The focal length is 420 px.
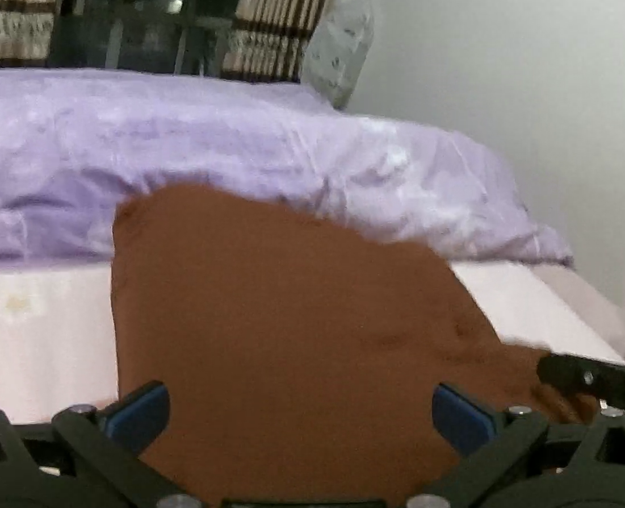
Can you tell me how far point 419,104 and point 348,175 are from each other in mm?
1481

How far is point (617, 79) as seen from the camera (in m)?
1.024

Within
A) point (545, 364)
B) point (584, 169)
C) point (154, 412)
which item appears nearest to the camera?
point (154, 412)

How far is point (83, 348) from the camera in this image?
29.9cm

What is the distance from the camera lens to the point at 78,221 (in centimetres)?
40.9

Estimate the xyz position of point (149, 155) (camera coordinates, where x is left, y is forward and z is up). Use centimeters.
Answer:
(21.2, 51.5, 13.1)

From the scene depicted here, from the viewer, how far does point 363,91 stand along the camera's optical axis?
2.358 meters

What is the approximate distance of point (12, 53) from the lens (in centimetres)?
155.9

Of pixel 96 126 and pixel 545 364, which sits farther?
pixel 96 126

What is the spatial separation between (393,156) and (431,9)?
153.3 centimetres

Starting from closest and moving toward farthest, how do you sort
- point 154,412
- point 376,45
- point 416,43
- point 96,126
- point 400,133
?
point 154,412 → point 96,126 → point 400,133 → point 416,43 → point 376,45

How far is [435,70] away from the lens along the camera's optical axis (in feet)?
5.927

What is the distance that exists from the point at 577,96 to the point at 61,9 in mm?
3218

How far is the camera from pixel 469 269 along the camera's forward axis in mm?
597

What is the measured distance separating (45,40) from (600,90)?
8.157ft

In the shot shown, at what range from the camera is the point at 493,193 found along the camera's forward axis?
0.852m

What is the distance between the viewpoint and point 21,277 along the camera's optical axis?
1.146ft

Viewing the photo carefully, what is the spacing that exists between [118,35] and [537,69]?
9.478ft

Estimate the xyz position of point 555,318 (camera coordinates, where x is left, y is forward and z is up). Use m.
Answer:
(-0.350, 0.531, -0.088)

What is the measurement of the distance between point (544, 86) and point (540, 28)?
24.6 cm

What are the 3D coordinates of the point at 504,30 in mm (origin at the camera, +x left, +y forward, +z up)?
(-783, 1424, 925)

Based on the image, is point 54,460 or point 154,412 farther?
point 154,412
